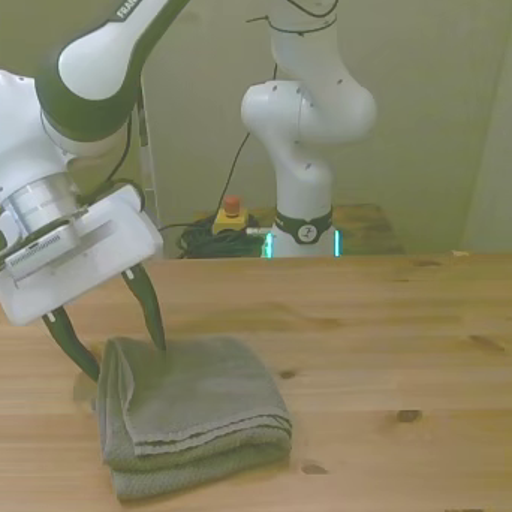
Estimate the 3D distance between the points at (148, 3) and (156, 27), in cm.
2.6
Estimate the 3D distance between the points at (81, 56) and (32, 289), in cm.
25.6
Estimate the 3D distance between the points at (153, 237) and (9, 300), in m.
0.184
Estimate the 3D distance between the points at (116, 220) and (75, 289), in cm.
9.1
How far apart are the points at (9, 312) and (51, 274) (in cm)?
6.9
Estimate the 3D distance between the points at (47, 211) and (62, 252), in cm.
5.1
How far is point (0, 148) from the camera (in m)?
0.607
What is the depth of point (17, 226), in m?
0.624
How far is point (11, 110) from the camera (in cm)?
61.3
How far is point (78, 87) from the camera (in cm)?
54.7
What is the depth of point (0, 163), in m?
0.612
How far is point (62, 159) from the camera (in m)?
0.648
